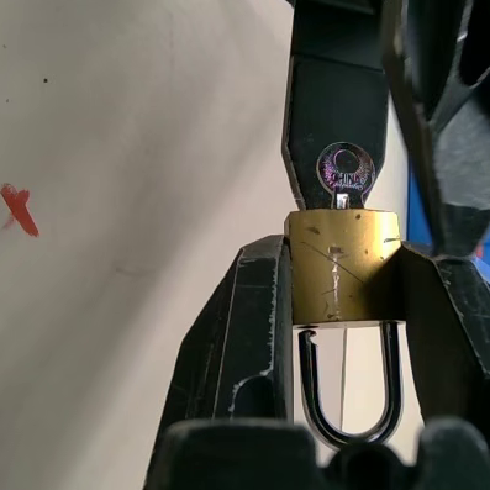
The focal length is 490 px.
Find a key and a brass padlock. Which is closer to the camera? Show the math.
Key: at (347, 174), depth ~ 12.8 cm
Brass padlock: at (344, 264), depth ~ 9.9 cm
Compare the depths: 9.9 < 12.8
Closer to the camera: brass padlock
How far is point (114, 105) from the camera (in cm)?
17.7
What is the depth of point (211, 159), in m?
0.22
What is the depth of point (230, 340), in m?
0.07
